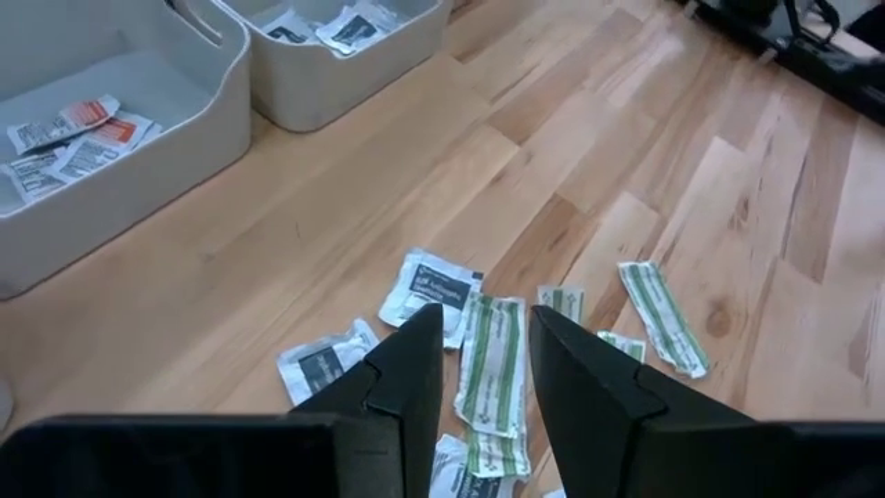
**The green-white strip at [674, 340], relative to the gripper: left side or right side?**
right

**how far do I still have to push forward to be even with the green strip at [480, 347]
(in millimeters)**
137mm

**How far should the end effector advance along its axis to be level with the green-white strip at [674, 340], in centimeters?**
17.2cm

